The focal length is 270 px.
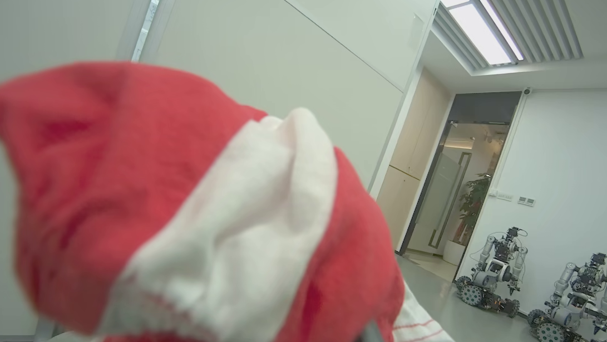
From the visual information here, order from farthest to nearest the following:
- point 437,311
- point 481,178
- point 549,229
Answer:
point 481,178 > point 549,229 > point 437,311

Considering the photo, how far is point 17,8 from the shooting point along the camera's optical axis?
540mm

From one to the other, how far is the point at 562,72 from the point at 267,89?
3771 mm

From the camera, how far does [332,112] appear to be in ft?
3.60

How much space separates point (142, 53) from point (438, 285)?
3.68m

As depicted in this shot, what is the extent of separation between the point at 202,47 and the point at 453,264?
15.672ft

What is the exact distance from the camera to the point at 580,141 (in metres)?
3.02

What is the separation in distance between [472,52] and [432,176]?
1771mm

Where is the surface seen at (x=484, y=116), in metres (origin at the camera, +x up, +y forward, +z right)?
(0.764, 3.919, 2.525)

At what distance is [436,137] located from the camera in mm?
4232

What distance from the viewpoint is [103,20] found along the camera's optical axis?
2.093ft

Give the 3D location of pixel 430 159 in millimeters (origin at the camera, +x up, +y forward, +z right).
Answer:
(179, 4271, 1948)

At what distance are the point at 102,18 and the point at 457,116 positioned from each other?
458.0 centimetres

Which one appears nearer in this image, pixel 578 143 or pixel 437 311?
pixel 437 311

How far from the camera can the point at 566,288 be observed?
2566mm

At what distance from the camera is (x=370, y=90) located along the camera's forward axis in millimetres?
1191

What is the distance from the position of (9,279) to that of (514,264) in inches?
155.40

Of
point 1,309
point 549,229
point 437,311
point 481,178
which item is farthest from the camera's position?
point 481,178

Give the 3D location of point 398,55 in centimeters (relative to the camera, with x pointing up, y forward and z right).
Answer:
(51.5, 124.7, 42.3)

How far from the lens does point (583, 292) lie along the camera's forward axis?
246.2 cm

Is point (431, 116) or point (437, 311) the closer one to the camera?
point (437, 311)

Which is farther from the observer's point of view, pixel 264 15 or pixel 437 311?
pixel 437 311

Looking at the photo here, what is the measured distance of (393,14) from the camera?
46.78 inches
